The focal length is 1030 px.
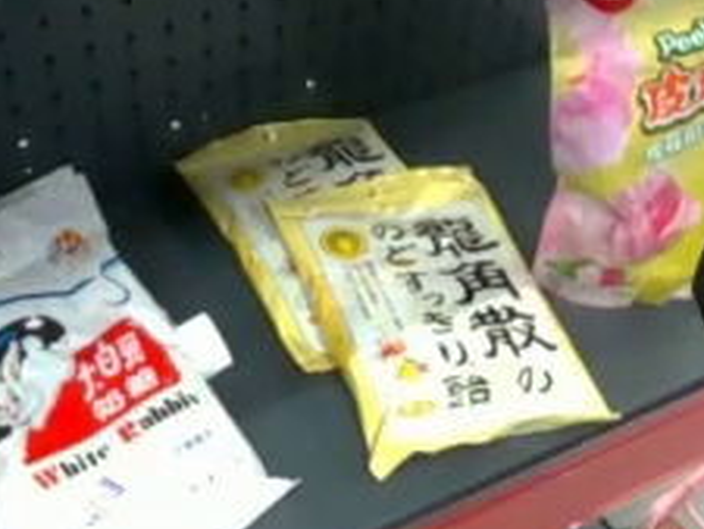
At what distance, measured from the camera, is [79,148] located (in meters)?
0.606

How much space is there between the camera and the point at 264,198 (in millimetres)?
611

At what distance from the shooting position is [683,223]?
1.896ft

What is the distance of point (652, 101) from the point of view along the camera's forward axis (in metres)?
0.538

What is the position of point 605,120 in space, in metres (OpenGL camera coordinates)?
(0.124, 0.071, -0.532)

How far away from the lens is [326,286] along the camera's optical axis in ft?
1.829

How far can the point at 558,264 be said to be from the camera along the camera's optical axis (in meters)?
0.595

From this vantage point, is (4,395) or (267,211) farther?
(267,211)

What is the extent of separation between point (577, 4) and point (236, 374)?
25.1 cm

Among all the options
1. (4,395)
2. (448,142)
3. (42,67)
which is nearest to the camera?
(4,395)

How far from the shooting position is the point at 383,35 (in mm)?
681

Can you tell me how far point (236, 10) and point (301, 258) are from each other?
0.157 metres

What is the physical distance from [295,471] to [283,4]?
28.6cm

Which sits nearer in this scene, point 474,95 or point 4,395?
point 4,395

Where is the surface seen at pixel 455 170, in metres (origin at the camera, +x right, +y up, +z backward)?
(0.061, 0.057, -0.643)

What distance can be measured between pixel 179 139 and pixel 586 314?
26.7cm

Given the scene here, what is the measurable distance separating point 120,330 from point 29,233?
80 mm

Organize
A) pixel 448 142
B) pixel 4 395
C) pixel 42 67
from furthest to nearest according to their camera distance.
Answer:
pixel 448 142 → pixel 42 67 → pixel 4 395

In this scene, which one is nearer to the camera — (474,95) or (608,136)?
(608,136)

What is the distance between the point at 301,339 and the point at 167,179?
6.26 inches

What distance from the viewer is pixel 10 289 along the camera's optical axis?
50.4 centimetres

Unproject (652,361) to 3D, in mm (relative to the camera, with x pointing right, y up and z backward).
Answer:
(162, -54, -581)

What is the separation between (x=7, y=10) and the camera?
530 millimetres
